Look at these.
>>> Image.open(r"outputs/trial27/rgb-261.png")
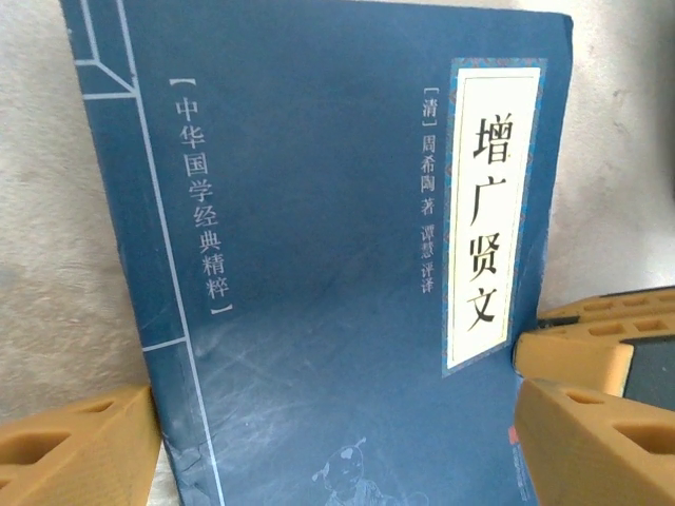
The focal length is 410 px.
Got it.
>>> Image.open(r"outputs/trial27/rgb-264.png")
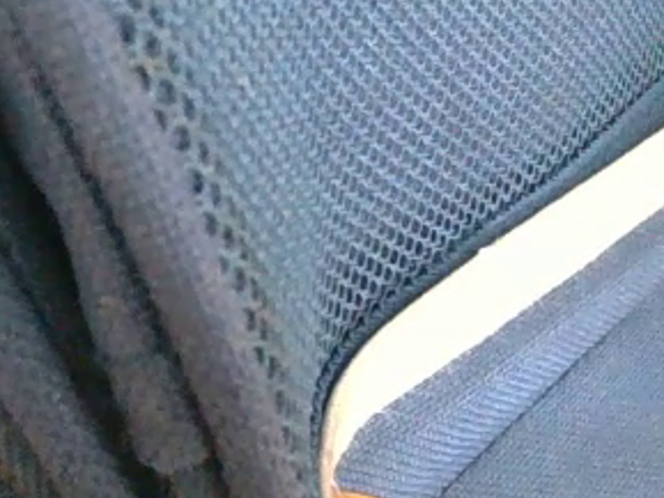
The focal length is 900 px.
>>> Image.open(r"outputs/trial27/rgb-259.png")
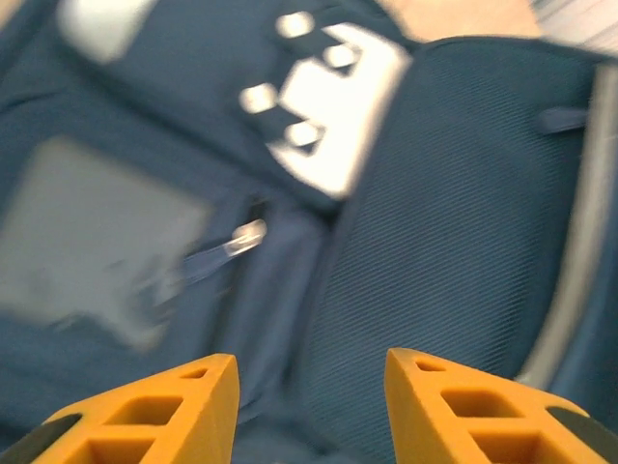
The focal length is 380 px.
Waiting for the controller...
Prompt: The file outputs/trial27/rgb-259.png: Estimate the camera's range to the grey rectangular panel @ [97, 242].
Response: 18.1 centimeters

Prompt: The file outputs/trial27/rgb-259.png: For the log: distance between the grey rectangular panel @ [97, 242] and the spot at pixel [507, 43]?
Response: 26.0 centimeters

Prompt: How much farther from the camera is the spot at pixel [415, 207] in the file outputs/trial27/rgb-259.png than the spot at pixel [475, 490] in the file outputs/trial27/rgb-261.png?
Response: 6.1 centimeters

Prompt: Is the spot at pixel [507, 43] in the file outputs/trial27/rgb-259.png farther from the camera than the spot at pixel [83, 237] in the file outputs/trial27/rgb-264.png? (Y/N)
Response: Y

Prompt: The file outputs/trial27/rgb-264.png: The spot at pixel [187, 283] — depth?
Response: 6.4 centimeters

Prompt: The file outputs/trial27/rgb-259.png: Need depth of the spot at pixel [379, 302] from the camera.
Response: 19.4 centimeters

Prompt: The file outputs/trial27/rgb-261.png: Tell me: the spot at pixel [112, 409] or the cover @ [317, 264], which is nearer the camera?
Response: the spot at pixel [112, 409]

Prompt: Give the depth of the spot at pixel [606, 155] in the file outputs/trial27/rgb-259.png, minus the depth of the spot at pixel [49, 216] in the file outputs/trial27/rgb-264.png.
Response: 13.7 centimeters

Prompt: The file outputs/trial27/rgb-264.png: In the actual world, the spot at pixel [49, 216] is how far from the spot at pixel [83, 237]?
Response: 0.5 centimeters

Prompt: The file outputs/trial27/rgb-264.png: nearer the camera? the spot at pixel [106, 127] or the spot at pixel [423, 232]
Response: the spot at pixel [106, 127]

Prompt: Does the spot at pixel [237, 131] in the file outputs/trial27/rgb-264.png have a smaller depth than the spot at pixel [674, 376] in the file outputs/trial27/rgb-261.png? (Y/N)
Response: Y

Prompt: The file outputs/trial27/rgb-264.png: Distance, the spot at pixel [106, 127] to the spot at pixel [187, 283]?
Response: 1.3 centimeters

